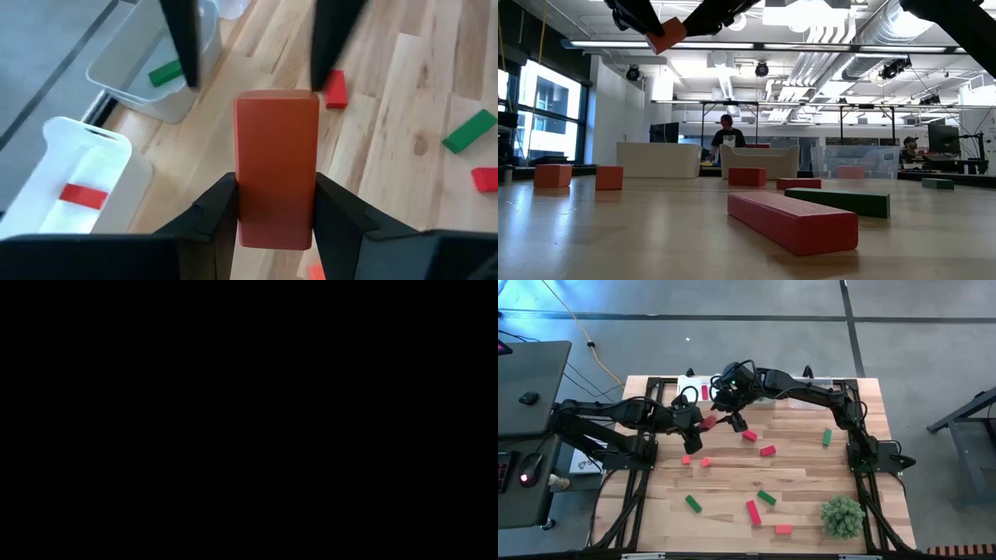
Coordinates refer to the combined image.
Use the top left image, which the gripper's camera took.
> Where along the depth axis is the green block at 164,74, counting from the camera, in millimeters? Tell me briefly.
The estimated depth of the green block at 164,74 from the camera is 426 mm.
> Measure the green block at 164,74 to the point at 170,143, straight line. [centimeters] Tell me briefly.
The distance of the green block at 164,74 from the point at 170,143 is about 12.6 cm.
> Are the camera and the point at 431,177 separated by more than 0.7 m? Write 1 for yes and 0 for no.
0
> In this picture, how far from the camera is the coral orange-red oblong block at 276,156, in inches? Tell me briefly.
The depth of the coral orange-red oblong block at 276,156 is 3.5 in.
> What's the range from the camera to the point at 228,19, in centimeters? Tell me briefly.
From where the picture was taken, the point at 228,19 is about 48.3 cm away.
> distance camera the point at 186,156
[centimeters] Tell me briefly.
The point at 186,156 appears at a camera distance of 37.3 cm.
